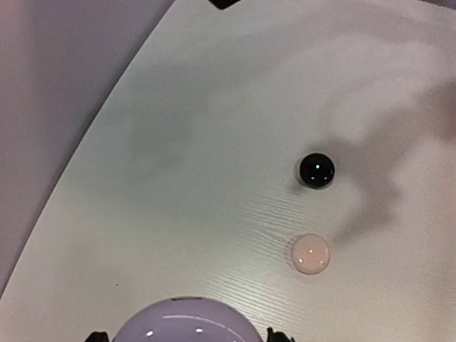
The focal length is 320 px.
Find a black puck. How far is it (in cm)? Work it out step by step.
Pixel: (315, 170)
Endpoints: (317, 153), (317, 189)
Size in the image = 189 - 153 = 36 px
Physical size: about 4.8 cm
Depth = focal length * physical size / size in the image = 320 * 4.8 / 36 = 42.7 cm
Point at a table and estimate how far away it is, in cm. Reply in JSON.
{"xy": [197, 196], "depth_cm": 46.5}
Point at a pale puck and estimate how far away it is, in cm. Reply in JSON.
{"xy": [310, 253], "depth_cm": 36.7}
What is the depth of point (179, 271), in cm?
42.3
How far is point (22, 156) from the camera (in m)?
0.486
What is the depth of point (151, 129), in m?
0.547
